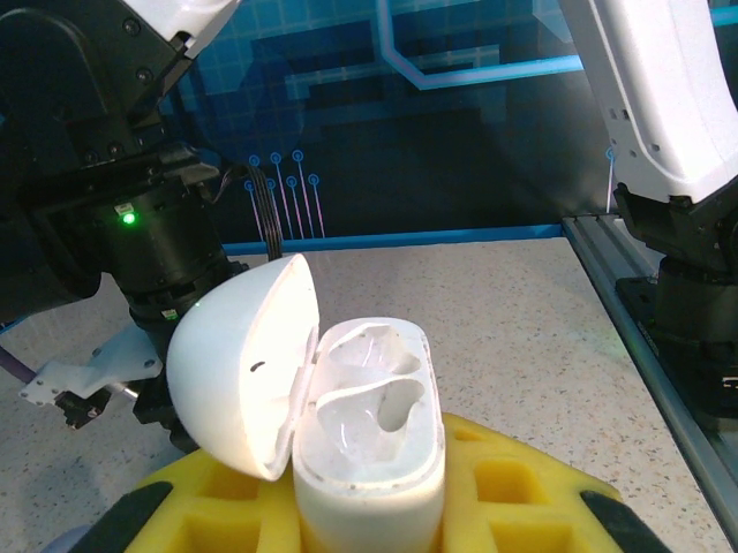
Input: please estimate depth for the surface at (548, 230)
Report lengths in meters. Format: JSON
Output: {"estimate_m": 0.65}
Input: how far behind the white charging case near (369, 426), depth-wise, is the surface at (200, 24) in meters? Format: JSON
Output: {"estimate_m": 0.12}
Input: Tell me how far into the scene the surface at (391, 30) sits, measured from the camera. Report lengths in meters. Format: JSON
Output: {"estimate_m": 0.59}
